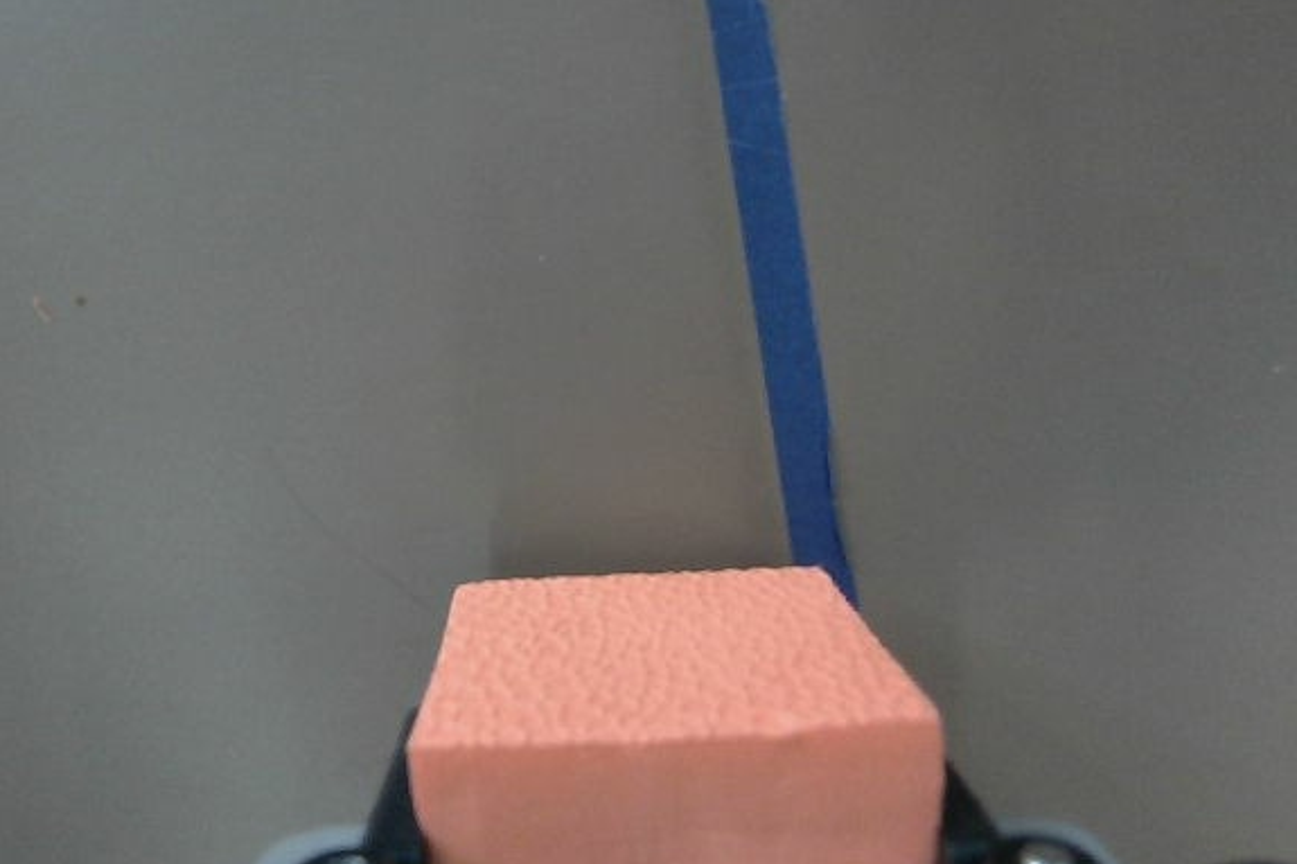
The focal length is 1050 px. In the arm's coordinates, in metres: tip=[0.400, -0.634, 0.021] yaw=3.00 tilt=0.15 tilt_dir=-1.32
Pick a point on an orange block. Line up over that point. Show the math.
Orange block: pixel (702, 745)
Where the gripper would land: (657, 759)
Offset right in the picture ≈ 0.005 m
Offset up in the picture ≈ 0.015 m
Picture right, in the arm's axes = (cos(yaw), sin(yaw)) = (cos(3.00), sin(3.00)) = (-0.990, 0.141)
Picture up, in the arm's axes = (-sin(yaw), cos(yaw)) = (-0.141, -0.990)
Move = offset right × picture right + offset up × picture up = 0.005 × (-0.990, 0.141) + 0.015 × (-0.141, -0.990) = (-0.007, -0.014) m
New position = tip + move = (0.400, -0.634) + (-0.007, -0.014) = (0.393, -0.648) m
Distance to move = √((-0.007)² + (-0.014)²) = 0.016 m
Lined up already (within 0.02 m)? 0.016 < 0.02, so yes
